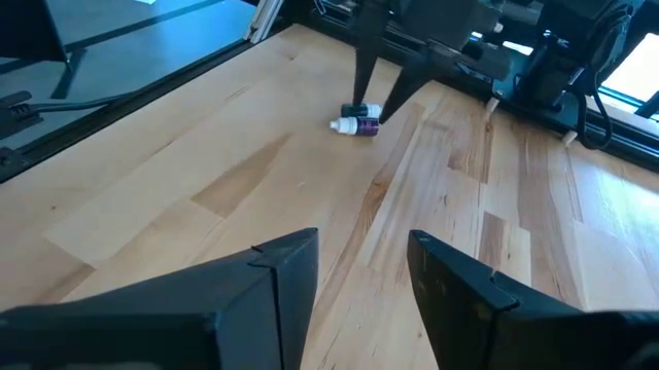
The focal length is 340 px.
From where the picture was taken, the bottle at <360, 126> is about 33 cm away.
